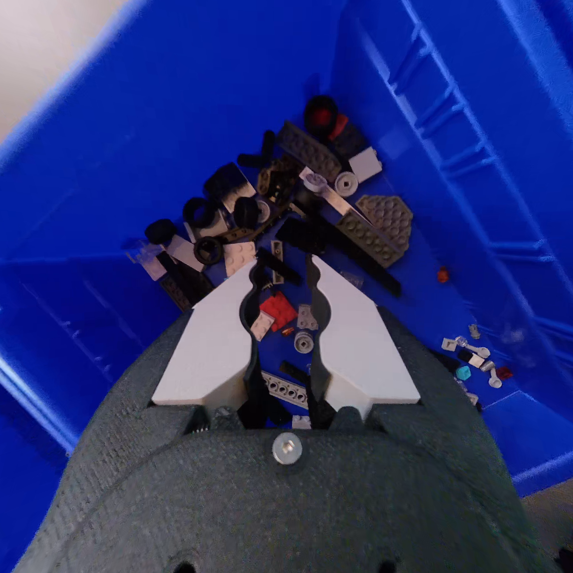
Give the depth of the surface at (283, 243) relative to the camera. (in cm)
About 17.6 cm
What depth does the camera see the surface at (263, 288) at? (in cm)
About 18.0 cm
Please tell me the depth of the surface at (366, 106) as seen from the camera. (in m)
About 0.136 m
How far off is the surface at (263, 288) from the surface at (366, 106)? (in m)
About 0.129 m
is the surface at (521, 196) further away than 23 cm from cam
No
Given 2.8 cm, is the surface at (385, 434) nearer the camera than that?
No
